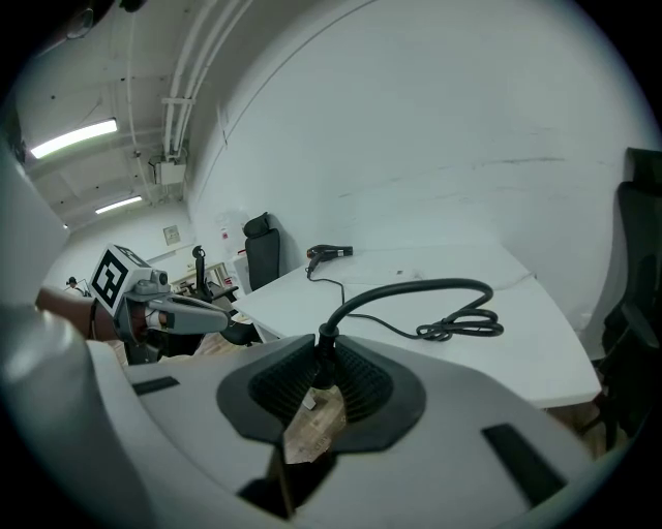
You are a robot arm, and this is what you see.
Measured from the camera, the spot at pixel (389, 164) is 58.1 cm away.
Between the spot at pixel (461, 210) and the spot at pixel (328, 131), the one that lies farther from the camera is the spot at pixel (328, 131).
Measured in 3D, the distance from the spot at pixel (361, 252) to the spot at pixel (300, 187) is 55.5 cm.
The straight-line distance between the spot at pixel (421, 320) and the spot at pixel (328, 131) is 90.4 cm.
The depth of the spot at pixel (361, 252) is 78.6 cm.
